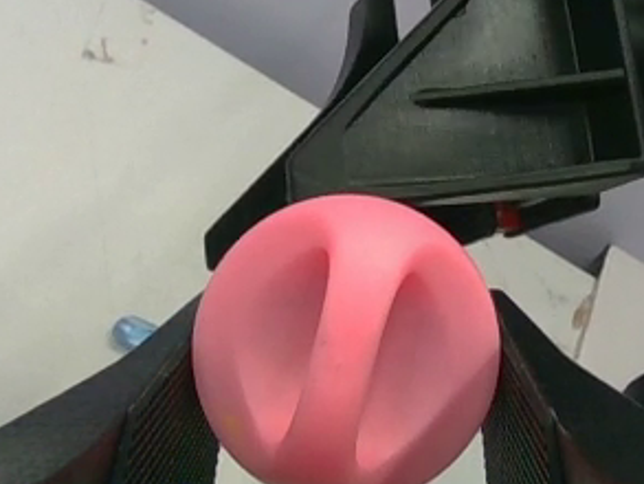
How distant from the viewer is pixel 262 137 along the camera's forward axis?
0.69 m

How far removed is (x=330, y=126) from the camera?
18.4cm

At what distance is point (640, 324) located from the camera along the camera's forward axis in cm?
68.3

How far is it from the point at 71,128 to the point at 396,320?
54.9cm

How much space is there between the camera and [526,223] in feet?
0.86

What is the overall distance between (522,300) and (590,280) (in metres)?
0.09

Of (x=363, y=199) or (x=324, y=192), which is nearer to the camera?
(x=363, y=199)

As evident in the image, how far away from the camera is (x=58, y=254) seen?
0.54m

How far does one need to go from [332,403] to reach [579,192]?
11.8 cm

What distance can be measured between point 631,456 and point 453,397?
3.4cm

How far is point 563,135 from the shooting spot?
19.7cm

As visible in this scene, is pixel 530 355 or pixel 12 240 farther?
pixel 12 240

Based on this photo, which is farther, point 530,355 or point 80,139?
point 80,139

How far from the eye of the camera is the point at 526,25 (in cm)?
20.0

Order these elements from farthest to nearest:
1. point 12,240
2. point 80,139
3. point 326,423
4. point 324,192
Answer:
point 80,139 → point 12,240 → point 324,192 → point 326,423

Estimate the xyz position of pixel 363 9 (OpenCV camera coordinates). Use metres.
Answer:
(0.015, -0.084, 0.308)

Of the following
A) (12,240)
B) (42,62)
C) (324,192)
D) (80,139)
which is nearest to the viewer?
(324,192)

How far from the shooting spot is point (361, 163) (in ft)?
0.60

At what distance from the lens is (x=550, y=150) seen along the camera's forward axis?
7.69 inches

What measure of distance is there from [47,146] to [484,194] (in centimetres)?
47.0

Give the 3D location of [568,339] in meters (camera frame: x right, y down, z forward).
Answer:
(0.191, 0.075, 0.651)

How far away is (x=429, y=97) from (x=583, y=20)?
0.145ft

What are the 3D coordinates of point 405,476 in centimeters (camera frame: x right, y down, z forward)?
(1.1, 3.0, 11.1)
